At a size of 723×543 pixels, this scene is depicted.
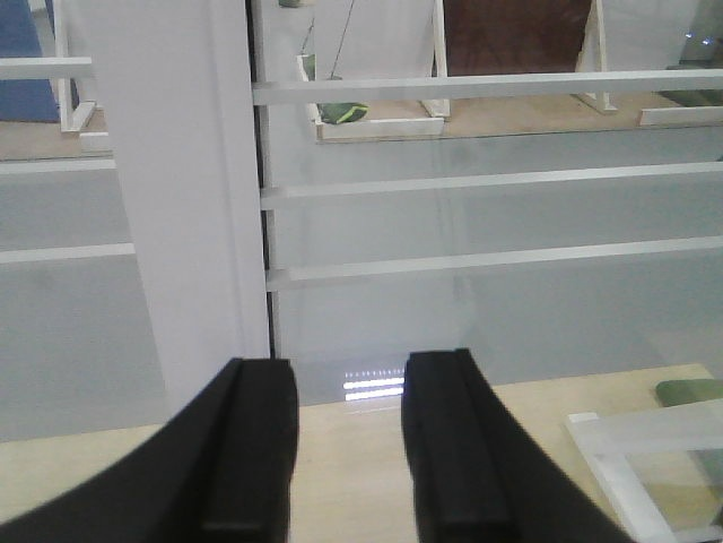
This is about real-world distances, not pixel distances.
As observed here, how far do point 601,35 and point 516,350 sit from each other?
25.9cm

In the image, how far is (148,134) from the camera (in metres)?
0.320

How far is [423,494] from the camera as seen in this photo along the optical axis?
8.5 centimetres

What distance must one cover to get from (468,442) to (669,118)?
1.203ft

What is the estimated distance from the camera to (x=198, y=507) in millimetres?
73

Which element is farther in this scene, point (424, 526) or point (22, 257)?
point (22, 257)

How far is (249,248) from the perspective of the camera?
37.0 cm

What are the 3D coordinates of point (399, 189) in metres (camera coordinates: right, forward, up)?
(0.032, 0.362, 0.039)

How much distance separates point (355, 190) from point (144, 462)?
0.290m

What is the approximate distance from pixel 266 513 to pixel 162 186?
29.3 centimetres

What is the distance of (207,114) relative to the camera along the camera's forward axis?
0.319 meters

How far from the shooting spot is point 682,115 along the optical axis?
1.231ft

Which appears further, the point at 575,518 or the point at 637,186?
the point at 637,186

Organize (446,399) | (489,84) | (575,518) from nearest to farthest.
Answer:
(575,518), (446,399), (489,84)

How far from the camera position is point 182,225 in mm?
355

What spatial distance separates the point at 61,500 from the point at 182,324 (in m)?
0.334

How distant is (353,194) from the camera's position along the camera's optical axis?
359 mm

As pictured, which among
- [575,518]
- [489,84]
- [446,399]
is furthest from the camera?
[489,84]

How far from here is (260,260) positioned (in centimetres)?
37.6

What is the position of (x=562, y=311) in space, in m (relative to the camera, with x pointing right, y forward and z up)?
(0.173, 0.459, -0.050)

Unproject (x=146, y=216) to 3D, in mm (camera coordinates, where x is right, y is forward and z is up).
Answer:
(-126, 348, 21)

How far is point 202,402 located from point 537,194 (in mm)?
335
